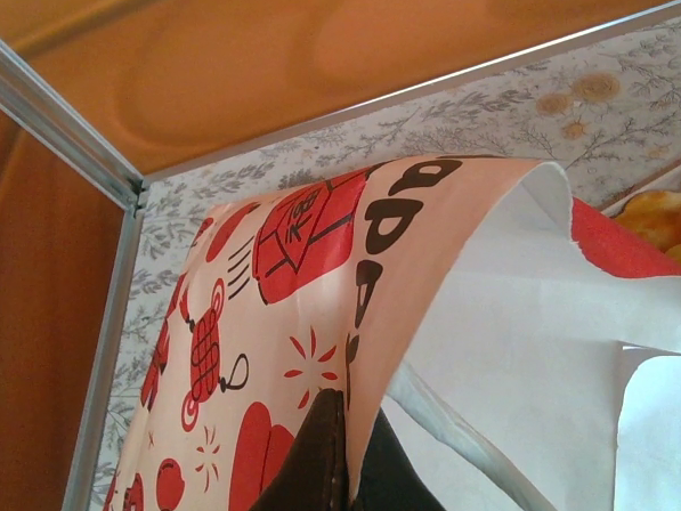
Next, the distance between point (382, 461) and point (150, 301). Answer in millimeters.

446

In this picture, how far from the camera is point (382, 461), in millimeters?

64

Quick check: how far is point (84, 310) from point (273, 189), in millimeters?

255

